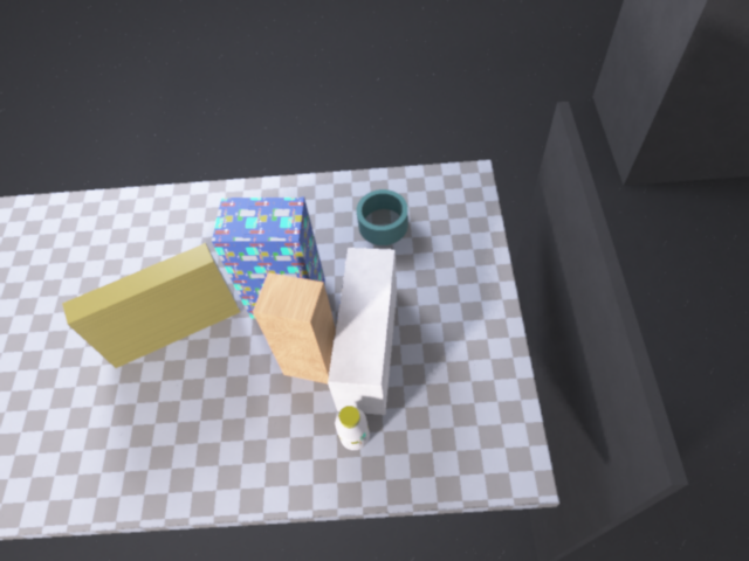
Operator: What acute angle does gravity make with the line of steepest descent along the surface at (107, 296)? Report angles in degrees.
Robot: 90
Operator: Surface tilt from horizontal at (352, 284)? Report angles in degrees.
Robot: 0
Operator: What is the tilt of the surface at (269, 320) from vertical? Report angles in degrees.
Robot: 1
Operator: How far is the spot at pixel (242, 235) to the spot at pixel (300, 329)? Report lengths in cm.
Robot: 16
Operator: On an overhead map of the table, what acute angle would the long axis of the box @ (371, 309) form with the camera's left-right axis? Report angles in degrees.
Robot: 84
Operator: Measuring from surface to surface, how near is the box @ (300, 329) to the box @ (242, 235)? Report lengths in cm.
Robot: 4
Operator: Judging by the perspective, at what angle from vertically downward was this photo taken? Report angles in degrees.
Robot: 32
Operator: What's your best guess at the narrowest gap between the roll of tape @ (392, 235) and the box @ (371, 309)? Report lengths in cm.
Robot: 9
